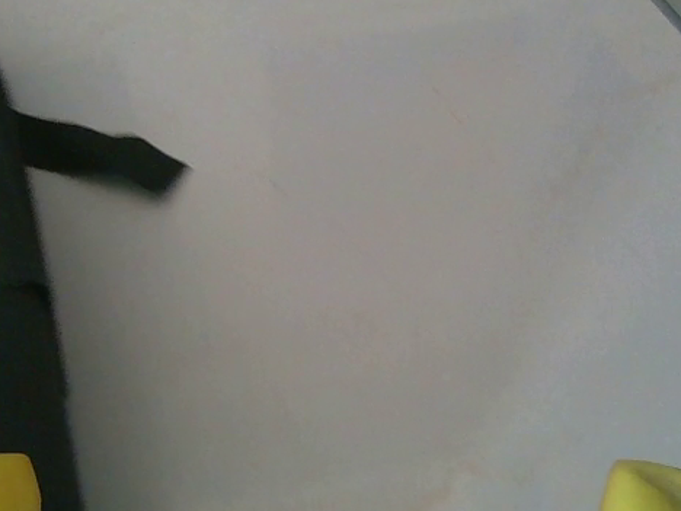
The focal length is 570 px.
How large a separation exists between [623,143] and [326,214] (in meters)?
0.136

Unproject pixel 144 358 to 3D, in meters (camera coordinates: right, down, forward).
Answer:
(-0.065, 0.034, 0.185)

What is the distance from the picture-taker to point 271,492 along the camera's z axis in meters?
0.162

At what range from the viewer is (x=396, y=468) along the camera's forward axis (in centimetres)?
16.8

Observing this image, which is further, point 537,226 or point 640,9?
point 640,9

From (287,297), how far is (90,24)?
7.76 inches

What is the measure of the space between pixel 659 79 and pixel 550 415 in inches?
7.46

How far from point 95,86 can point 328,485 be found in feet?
0.688

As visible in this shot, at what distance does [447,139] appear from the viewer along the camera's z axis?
25.3 centimetres

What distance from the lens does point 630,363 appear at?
0.193 metres

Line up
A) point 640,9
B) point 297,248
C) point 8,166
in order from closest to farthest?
point 8,166 < point 297,248 < point 640,9

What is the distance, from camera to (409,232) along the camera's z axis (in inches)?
8.71

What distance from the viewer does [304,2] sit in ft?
1.017

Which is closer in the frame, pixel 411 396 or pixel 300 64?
pixel 411 396

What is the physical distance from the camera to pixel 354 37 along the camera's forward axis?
0.293 metres

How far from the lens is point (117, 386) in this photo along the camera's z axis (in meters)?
0.179

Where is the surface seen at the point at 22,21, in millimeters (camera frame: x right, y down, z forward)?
(-166, -122, 294)

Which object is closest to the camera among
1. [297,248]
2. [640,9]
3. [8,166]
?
[8,166]

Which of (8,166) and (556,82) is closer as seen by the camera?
(8,166)

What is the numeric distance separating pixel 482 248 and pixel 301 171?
0.079 m

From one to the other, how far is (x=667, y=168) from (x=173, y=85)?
8.69 inches

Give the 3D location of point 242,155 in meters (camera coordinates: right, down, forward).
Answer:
(-0.042, -0.042, 0.242)

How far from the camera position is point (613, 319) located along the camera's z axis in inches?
7.97
